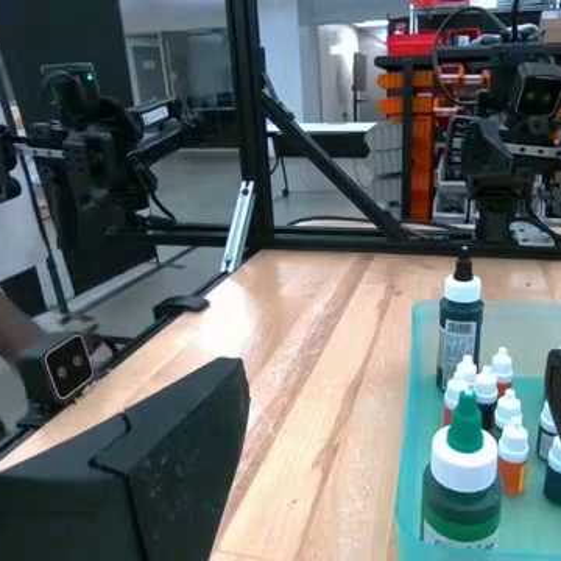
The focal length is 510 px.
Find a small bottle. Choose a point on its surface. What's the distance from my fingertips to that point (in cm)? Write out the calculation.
Where the fingertips would meet: at (397, 369), depth ≈ 10.9 cm
Small bottle: at (513, 444), depth ≈ 29.6 cm
Forward = object depth - fingertip depth = 29.6 - 10.9 = 18.7 cm
Right of the fingertips ≈ 8.6 cm
Down from the fingertips ≈ 7.6 cm
Straight-line distance = √(forward² + right² + down²) = √(18.7² + 8.6² + 7.6²) = 21.9 cm
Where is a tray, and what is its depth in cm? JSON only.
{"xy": [547, 532], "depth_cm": 28.2}
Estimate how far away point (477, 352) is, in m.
0.411
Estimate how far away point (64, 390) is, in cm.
40.3
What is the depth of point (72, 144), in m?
0.605
